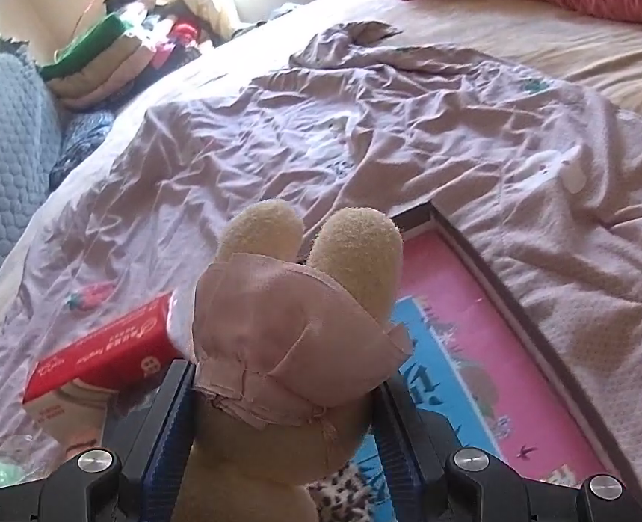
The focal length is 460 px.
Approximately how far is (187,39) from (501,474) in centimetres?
242.6

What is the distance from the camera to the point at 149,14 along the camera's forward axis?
83.03 inches

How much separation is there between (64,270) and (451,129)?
0.643m

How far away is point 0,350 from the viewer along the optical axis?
574 mm

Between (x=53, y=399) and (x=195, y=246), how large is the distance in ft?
0.933

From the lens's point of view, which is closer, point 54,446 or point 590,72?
point 54,446

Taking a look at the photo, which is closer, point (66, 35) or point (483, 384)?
point (483, 384)

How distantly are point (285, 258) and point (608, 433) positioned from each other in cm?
19.5

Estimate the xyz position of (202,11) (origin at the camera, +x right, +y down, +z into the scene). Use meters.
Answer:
(-0.662, -1.431, 2.311)

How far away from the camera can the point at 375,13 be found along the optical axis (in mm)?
1100

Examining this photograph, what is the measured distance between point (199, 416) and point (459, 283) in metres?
0.279

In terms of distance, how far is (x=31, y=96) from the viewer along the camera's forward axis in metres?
1.415

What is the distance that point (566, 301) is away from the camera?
0.277 meters

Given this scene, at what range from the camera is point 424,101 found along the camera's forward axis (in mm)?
595

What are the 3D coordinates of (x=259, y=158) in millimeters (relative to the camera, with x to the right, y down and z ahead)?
(-90, -151, 671)

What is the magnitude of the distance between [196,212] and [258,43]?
3.272 ft

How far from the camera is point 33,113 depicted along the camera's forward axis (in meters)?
1.373

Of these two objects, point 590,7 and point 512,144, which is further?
point 590,7

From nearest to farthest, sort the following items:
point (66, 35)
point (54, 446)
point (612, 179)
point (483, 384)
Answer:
point (483, 384) < point (612, 179) < point (54, 446) < point (66, 35)

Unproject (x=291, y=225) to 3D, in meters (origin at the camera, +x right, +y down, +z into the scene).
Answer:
(-0.008, -0.009, 0.121)

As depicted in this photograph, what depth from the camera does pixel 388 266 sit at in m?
0.106

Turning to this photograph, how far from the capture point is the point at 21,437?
0.421m

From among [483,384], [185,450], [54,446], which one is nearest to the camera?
[185,450]
